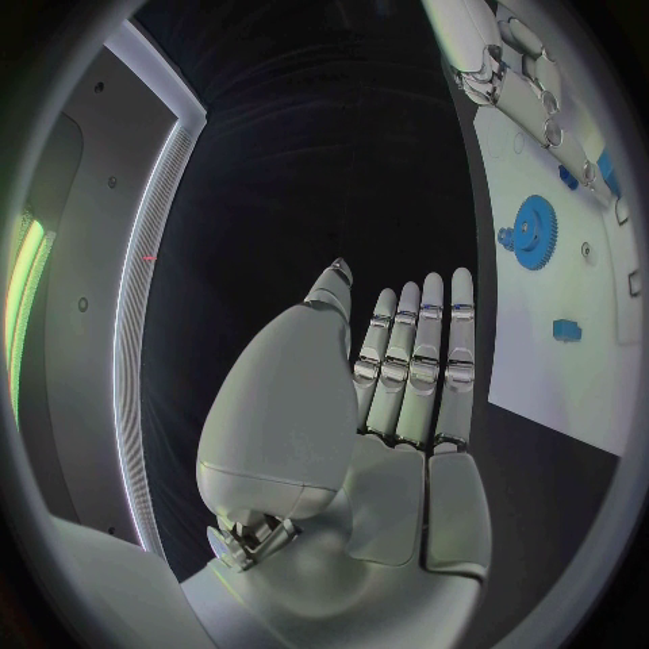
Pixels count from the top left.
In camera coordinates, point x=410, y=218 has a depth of 56.0 centimeters.
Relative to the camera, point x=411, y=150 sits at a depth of 57.0 centimeters.
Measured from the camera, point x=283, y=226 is 67.0 centimeters away.
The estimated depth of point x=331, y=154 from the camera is 65.0 centimeters.
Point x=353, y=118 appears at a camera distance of 64.5 centimeters.
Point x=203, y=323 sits 72.9 centimeters from the camera.
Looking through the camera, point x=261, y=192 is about 71.4 centimeters away.
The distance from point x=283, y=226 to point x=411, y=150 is 57.4 centimeters.
